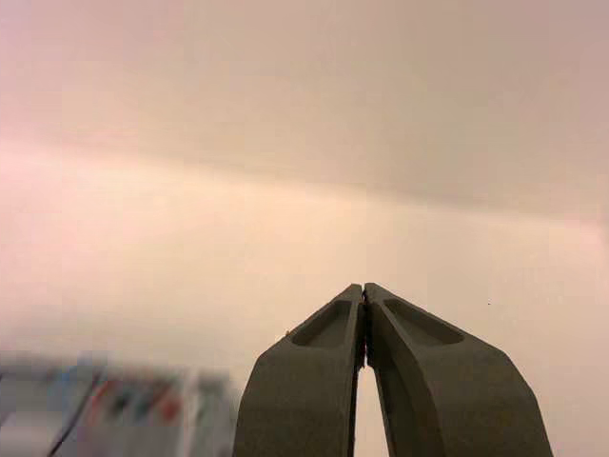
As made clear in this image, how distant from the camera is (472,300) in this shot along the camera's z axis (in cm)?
51.5

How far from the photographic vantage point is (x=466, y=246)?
58.6 centimetres

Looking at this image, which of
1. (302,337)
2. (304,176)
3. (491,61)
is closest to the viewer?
(302,337)

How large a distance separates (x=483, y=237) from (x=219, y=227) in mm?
410

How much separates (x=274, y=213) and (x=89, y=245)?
0.281 m

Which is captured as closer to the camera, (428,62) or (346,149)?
(428,62)

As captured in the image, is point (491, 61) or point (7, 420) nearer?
point (7, 420)

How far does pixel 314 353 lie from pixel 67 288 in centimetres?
59.0

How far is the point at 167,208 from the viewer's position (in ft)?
2.254

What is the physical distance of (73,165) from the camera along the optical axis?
77.7cm

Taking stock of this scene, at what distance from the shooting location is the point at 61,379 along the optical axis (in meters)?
0.381

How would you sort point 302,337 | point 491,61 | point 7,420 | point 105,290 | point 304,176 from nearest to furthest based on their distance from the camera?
point 302,337 → point 7,420 → point 491,61 → point 105,290 → point 304,176

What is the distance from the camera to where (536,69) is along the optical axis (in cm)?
48.5

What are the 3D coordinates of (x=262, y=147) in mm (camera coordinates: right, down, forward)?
(-66, -131, 659)

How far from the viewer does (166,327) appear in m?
0.517

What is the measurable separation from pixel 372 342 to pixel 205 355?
40.2cm

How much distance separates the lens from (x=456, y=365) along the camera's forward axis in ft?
0.257

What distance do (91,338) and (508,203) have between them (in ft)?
2.027

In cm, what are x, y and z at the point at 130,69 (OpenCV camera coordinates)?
(-25.8, -23.9, 62.7)

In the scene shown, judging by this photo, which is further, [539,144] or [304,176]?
[304,176]

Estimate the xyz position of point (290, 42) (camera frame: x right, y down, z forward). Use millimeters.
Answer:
(-17, -245, 533)

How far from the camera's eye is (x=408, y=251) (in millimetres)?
585

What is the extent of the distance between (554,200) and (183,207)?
0.596 metres
